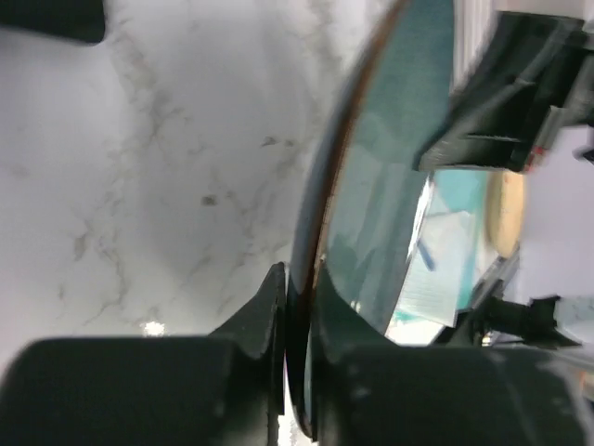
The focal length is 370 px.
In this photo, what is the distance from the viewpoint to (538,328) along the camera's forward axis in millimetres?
631

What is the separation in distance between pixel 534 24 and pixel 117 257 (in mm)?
285

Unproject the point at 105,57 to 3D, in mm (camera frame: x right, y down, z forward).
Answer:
(-91, -77, 167)

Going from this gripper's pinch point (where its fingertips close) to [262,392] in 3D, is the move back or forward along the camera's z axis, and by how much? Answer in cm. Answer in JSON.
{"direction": "back", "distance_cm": 9.4}

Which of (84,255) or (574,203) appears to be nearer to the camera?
(84,255)

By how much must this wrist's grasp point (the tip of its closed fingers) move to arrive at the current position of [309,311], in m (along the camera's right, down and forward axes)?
(0.004, 0.004, -0.054)

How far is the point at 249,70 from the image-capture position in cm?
22.9

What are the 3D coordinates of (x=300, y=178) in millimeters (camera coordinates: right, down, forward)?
(-2, -34, 274)

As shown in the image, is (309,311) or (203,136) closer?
(309,311)

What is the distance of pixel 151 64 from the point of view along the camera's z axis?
183mm

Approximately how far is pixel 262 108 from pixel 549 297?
647 millimetres

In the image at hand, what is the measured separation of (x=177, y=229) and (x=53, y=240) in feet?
0.197

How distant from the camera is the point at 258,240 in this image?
0.248 m

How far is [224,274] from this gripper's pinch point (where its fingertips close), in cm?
9.5

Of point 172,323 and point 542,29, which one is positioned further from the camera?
point 542,29

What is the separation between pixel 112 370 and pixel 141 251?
16.9 cm

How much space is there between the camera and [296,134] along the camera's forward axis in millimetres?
266

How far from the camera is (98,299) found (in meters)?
0.175

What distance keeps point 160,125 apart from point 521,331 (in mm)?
714

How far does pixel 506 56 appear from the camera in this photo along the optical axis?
24.2 cm

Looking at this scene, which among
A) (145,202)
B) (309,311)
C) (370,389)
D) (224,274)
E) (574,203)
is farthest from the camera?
(574,203)

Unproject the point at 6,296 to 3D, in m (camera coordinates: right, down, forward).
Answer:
(-0.122, 0.030, 0.148)

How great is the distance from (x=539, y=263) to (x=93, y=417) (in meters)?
1.083

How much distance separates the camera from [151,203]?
19.0cm

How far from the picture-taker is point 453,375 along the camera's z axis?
32 millimetres

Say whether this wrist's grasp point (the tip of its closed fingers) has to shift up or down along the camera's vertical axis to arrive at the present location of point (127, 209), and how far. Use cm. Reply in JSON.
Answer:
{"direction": "up", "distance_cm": 2.6}

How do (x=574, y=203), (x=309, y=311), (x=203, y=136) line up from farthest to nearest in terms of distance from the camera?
(x=574, y=203) > (x=203, y=136) > (x=309, y=311)
